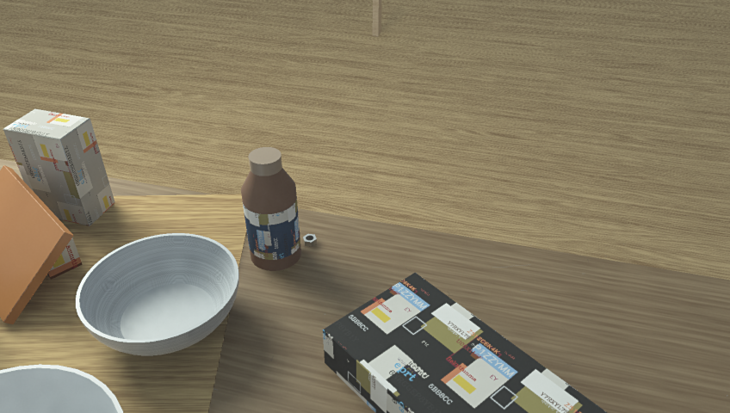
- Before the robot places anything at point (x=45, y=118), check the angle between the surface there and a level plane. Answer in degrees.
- Approx. 0°.
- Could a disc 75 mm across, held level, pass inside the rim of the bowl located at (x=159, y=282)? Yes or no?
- Yes.
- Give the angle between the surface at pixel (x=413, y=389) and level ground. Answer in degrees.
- Approx. 0°.
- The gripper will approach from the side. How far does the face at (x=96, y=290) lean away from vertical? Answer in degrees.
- Approx. 24°.
